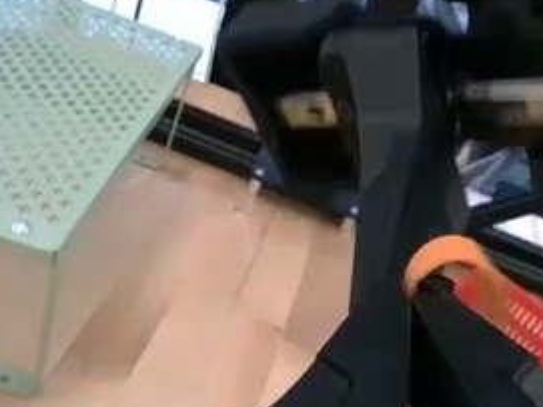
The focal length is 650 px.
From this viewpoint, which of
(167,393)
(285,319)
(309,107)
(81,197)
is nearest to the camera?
(309,107)

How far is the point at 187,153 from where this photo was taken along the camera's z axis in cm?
69.8

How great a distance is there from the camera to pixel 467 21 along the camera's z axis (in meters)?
0.166

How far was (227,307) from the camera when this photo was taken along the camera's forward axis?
530 millimetres

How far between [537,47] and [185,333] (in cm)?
38.8

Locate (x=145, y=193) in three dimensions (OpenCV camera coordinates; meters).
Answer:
(-0.116, -0.010, 0.620)

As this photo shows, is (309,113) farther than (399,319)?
Yes

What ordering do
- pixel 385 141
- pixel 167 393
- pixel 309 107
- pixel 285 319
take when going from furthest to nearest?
pixel 285 319, pixel 167 393, pixel 309 107, pixel 385 141

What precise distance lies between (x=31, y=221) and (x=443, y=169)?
0.252 m

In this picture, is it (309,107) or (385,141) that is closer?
(385,141)

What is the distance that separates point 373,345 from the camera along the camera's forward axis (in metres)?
0.078

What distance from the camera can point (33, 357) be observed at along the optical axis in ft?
1.445

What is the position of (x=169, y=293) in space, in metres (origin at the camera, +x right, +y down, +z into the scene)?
(-0.079, 0.071, 0.524)

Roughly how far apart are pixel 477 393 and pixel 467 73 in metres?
0.121

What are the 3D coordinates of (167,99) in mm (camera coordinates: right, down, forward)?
(-74, -75, 476)

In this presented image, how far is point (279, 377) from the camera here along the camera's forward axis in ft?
1.599

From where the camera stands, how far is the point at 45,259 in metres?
0.347

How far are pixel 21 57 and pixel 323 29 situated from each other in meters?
0.337

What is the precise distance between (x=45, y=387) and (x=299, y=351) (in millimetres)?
186

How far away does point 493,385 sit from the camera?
6.7cm

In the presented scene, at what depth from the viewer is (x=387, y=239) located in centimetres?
12.8

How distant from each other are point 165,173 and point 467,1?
0.514 meters
